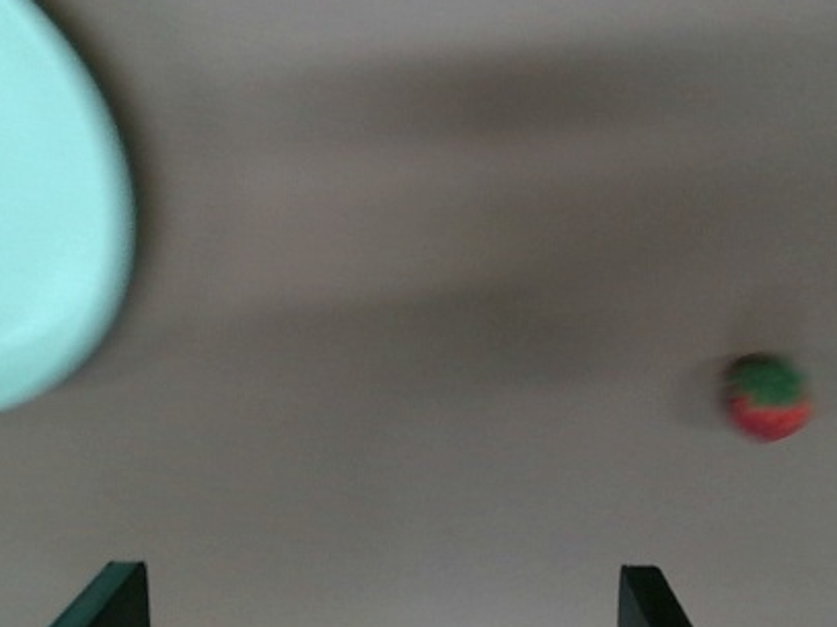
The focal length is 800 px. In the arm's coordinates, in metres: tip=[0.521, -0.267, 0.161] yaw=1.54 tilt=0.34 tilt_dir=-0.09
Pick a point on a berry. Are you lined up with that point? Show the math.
Berry: at (766, 397)
Spot straight below the gripper: (417, 261)
Error right in the image ~ 0.138 m
Error up in the image ~ -0.052 m
Image right, in the arm's axes = (cos(yaw), sin(yaw)) = (cos(1.54), sin(1.54)) = (0.031, 1.000)
Image up, in the arm's axes = (-sin(yaw), cos(yaw)) = (-1.000, 0.031)
Move = error right * image right + error up * image up = 0.138 * (0.031, 1.000) + (-0.052) * (-1.000, 0.031) = (0.056, 0.136) m
New position = tip + move = (0.521, -0.267) + (0.056, 0.136) = (0.577, -0.131) m
Distance to move = sqrt(0.056**2 + 0.136**2) = 0.147 m
Lined up (within 0.02 m)? 0.147 >= 0.02, so no
